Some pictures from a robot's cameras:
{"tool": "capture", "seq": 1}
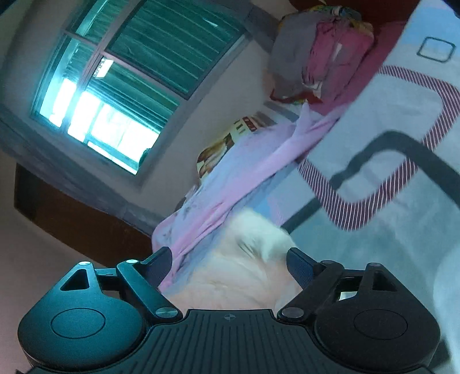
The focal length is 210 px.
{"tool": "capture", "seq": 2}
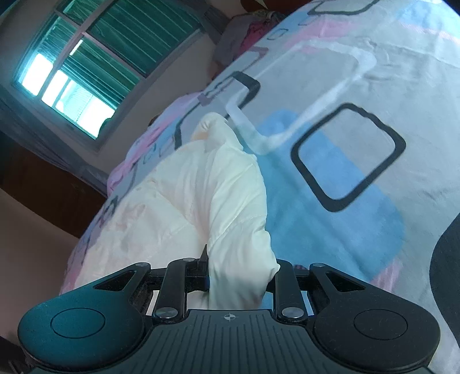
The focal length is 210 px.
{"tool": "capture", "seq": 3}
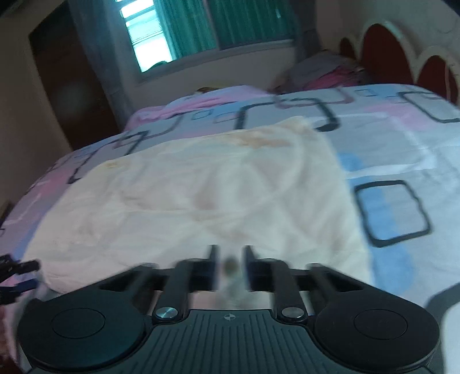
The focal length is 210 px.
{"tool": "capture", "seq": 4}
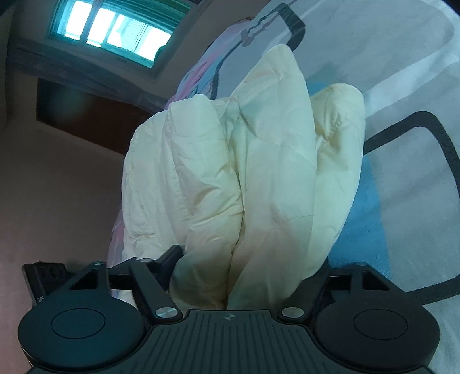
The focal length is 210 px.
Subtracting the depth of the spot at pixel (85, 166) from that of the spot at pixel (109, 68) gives -0.657 m.
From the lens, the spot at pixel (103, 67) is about 1.582 m away.
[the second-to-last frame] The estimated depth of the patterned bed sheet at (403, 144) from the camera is 0.324 m.
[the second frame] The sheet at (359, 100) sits 0.210 m from the camera.
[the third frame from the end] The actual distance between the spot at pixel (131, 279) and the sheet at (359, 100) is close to 0.284 m.
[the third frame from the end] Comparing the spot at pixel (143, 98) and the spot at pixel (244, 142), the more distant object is the spot at pixel (143, 98).
